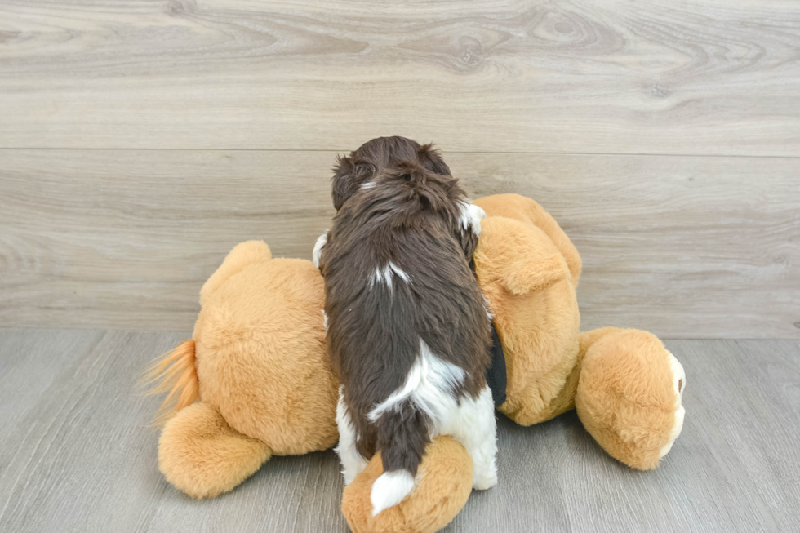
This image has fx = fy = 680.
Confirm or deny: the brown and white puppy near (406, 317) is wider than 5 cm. yes
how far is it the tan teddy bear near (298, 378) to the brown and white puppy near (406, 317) 12.0 cm
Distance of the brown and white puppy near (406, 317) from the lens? 47.2 cm
